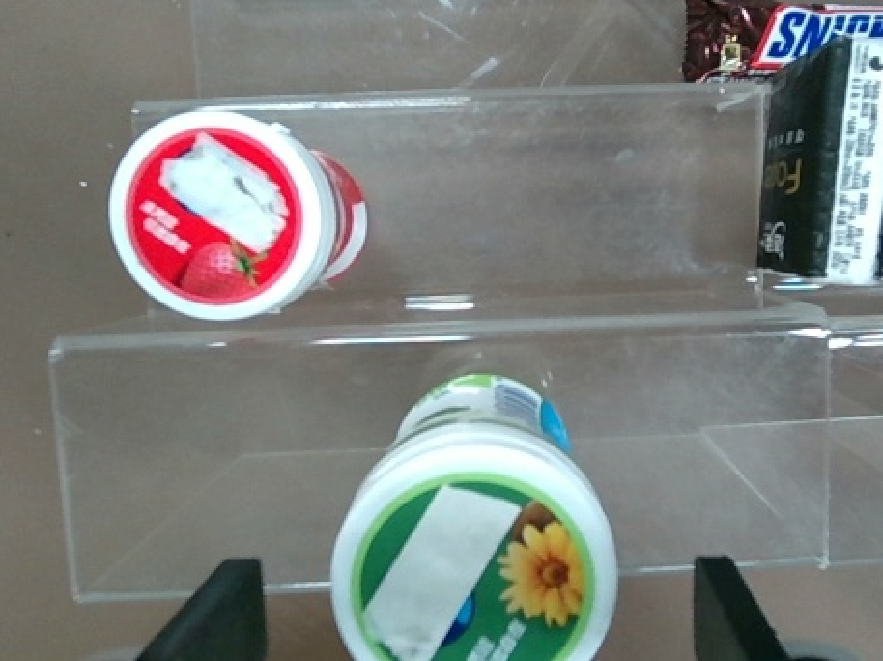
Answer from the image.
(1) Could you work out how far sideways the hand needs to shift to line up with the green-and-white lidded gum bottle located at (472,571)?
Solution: Left: 0.1 cm.
